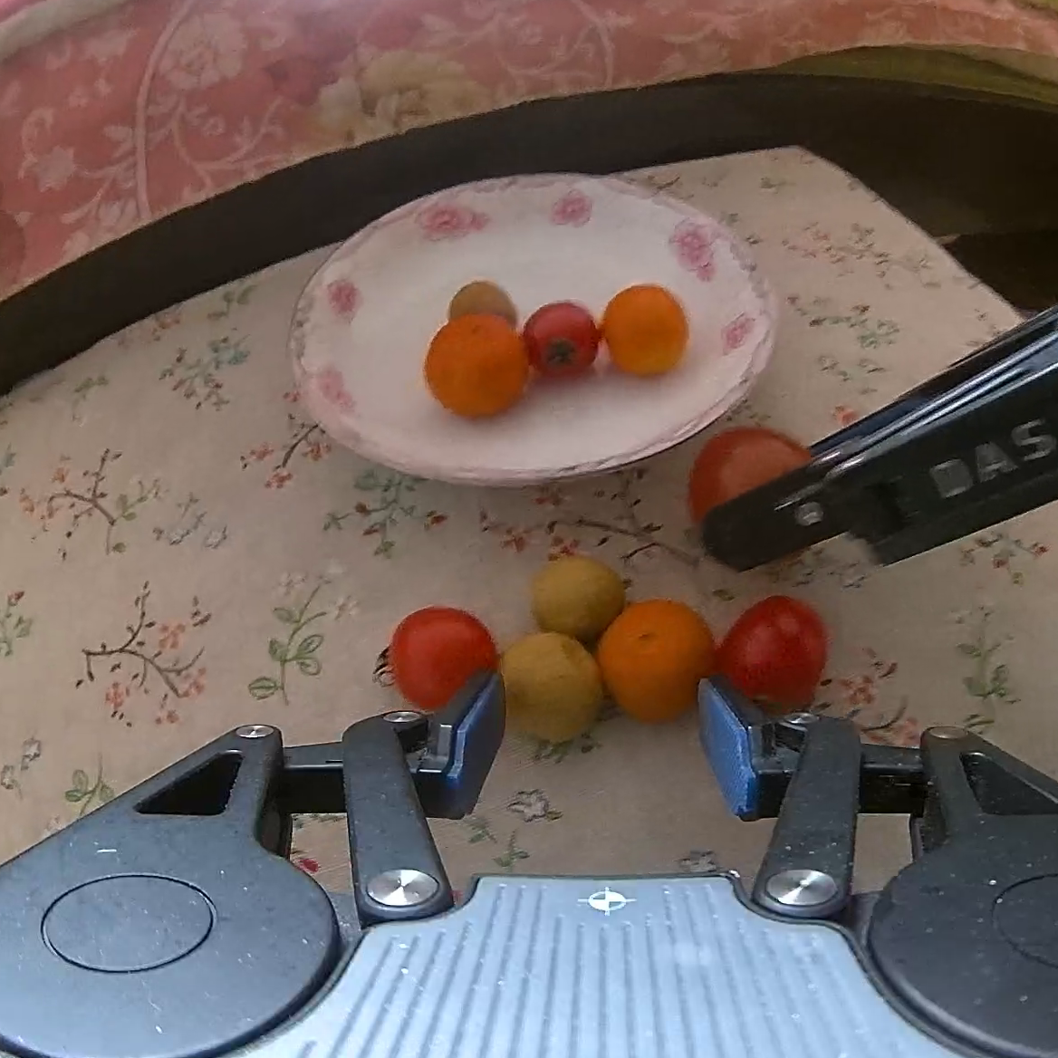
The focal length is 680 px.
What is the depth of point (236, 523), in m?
0.215
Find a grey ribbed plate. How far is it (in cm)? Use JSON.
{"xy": [595, 988], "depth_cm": 4.9}
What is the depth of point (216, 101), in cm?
23.1
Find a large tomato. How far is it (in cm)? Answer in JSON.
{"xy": [776, 649], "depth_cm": 17.0}
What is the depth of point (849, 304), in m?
0.288
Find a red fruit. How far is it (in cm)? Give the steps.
Location: (560, 334)
Opposite edges: (527, 348), (598, 329)
Size in the image = sqrt((598 - 527)^2 + (348 - 329)^2) = 73 px
True size: about 2.6 cm
Depth = focal length * true size / size in the image = 680 * 2.6 / 73 = 24.2 cm
